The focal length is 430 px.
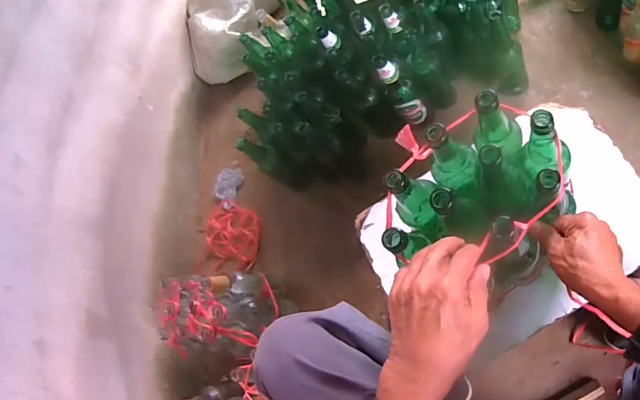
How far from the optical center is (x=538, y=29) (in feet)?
3.028

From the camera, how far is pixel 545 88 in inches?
33.44

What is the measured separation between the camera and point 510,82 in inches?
34.50

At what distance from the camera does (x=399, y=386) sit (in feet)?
1.098

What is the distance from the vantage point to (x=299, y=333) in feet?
1.521

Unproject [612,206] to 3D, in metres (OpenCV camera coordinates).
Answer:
(0.441, 0.008, 0.543)

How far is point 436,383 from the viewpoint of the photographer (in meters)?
0.323

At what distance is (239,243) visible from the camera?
115.2cm

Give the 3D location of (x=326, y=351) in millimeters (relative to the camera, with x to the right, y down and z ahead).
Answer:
(0, 165, 459)

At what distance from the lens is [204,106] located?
1.370 meters

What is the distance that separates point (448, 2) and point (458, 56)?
13.7 centimetres

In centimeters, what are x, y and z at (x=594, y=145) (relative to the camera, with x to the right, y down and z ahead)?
(43.4, -9.3, 58.3)

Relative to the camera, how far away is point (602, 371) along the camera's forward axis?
62.4cm

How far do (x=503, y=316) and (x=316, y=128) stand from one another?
535mm

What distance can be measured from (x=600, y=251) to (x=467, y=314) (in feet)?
0.519
